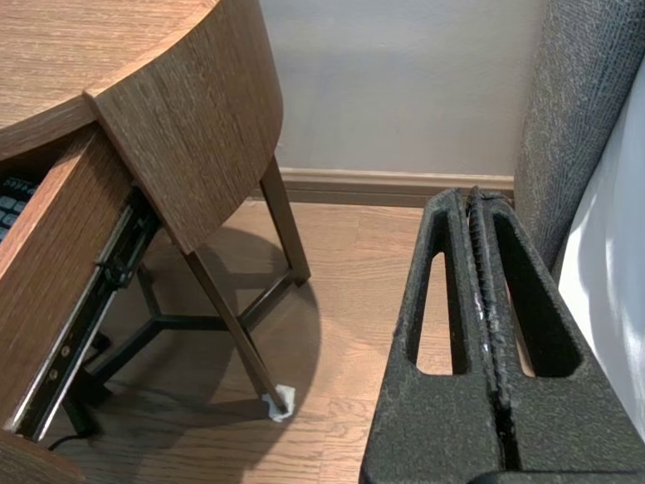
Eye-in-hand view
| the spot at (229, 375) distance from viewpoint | 82.4 centimeters |
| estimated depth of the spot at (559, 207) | 47.1 centimeters |
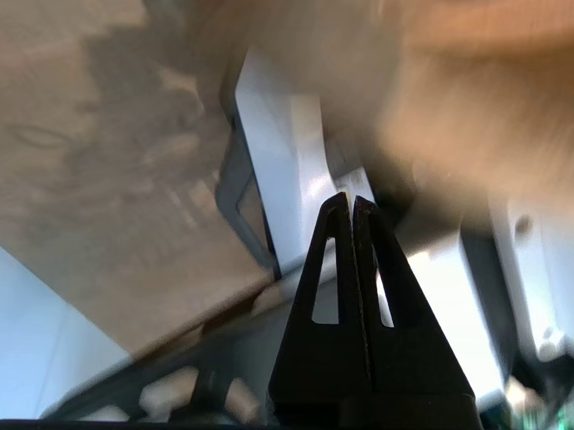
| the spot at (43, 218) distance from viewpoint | 70.1 centimeters |
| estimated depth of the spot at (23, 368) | 66.4 centimeters |
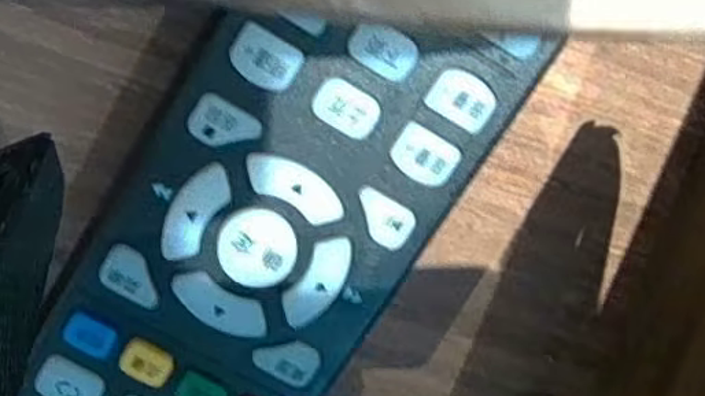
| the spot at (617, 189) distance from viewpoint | 16.3 centimeters |
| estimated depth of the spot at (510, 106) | 13.8 centimeters |
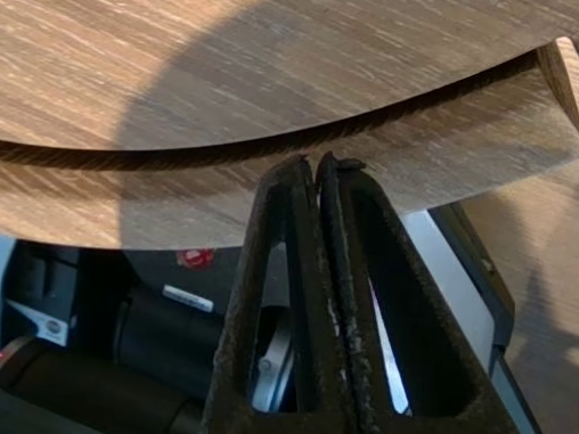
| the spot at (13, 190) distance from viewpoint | 16.9 centimeters |
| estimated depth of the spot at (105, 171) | 16.3 centimeters |
